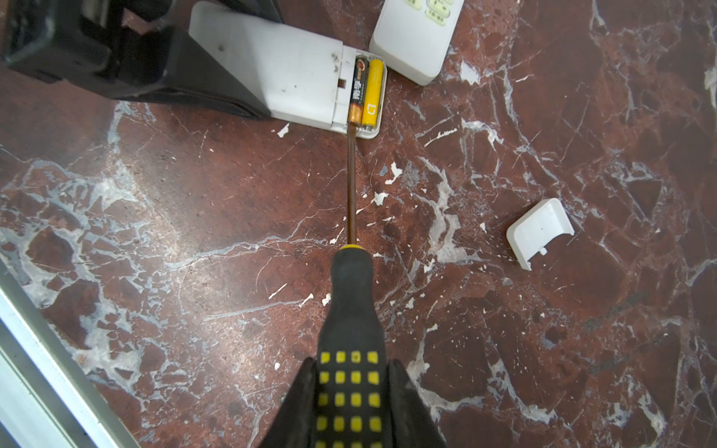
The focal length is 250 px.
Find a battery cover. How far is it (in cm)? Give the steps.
Pixel: (539, 230)
Edges: (514, 253), (565, 210)
Size in the image = sqrt((565 - 514)^2 + (253 - 210)^2) = 67 px
True size: about 5.9 cm
Distance from the camera = focal length * true size / size in the image = 250 * 5.9 / 67 = 22.0 cm
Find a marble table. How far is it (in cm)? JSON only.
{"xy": [194, 194], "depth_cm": 16.8}
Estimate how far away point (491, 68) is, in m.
0.213
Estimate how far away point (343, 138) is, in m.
0.188
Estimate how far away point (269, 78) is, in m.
0.158
